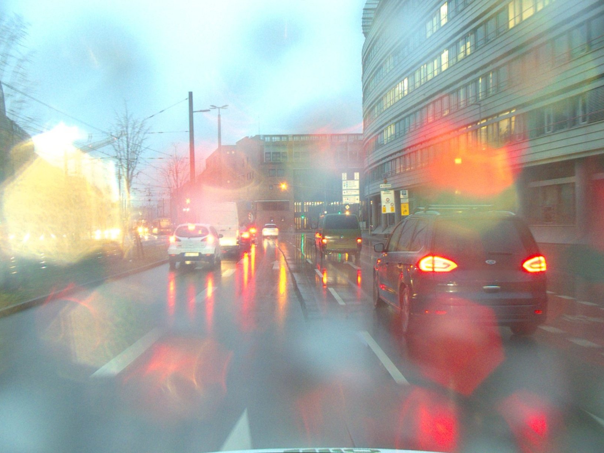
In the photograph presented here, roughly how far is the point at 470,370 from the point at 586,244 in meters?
26.0

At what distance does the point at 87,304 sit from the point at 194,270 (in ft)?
33.0

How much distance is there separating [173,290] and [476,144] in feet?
73.2

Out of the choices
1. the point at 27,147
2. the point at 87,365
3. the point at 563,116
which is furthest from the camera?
the point at 563,116

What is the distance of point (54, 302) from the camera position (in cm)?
1198

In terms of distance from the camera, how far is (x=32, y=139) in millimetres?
13302

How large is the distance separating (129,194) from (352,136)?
57.0 meters

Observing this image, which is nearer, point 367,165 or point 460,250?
point 460,250

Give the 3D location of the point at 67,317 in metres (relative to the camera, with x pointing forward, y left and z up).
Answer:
(10.10, 3.88, -1.43)

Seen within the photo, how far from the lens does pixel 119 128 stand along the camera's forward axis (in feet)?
79.4

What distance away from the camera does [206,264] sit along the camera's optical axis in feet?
70.3

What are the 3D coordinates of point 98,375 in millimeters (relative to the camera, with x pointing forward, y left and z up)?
(6283, 2095, -1464)

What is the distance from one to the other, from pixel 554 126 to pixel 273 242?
35.9 metres

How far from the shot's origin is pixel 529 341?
7305mm

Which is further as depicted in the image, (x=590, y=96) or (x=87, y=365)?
(x=590, y=96)

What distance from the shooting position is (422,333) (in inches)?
300

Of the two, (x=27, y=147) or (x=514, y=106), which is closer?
(x=27, y=147)

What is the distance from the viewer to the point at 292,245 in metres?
79.6

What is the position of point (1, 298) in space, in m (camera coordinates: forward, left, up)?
(11.98, 5.91, -1.35)

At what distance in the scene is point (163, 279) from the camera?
2180 centimetres

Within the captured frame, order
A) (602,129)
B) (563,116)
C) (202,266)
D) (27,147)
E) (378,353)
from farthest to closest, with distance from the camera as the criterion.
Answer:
(563,116), (602,129), (202,266), (27,147), (378,353)

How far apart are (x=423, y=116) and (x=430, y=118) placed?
46 centimetres

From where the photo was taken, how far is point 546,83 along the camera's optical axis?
35168 millimetres
